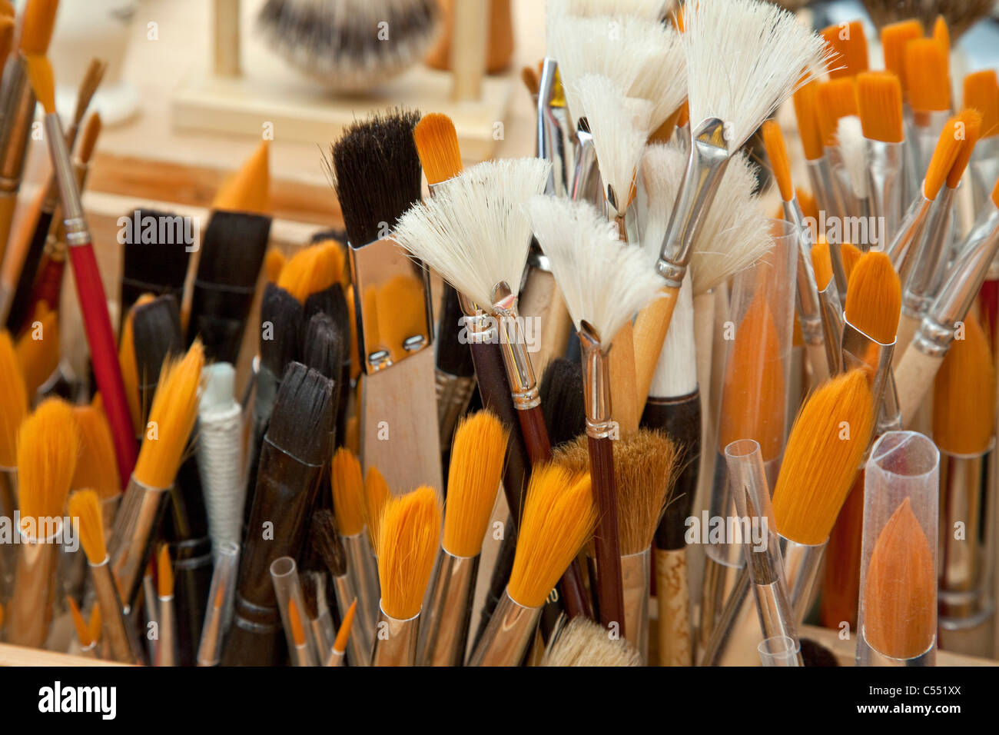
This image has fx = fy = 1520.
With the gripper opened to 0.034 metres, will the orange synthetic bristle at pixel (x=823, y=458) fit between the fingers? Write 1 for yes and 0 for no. 1
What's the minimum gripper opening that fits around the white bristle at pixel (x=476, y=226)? approximately 3.8 centimetres
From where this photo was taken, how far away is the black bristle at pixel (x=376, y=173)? approximately 41.2 centimetres
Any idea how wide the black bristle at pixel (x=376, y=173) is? approximately 2.5 centimetres
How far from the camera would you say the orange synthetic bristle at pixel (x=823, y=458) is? approximately 38.8 centimetres
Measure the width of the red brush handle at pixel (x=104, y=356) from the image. approximately 0.8 centimetres
